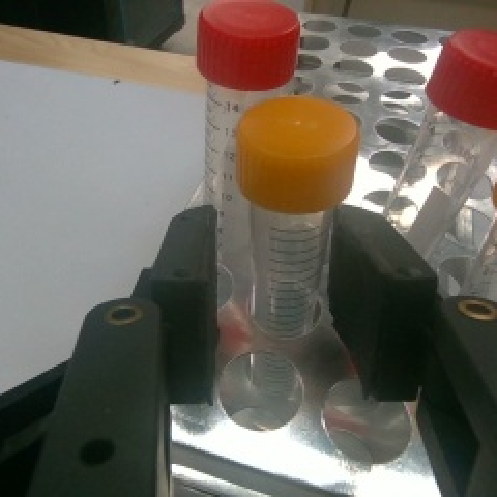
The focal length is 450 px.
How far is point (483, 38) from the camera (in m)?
0.086
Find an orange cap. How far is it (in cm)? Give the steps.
Position in the image: (299, 129)
Edges: (239, 155), (357, 155)
Span in pixels = 357 - 239 = 118 px
Physical span ≈ 1.9 cm
Distance from the camera = focal length × physical span / span in pixels = 450 × 1.9 / 118 = 7.2 cm
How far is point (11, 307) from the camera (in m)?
0.200
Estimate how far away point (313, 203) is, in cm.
7.1
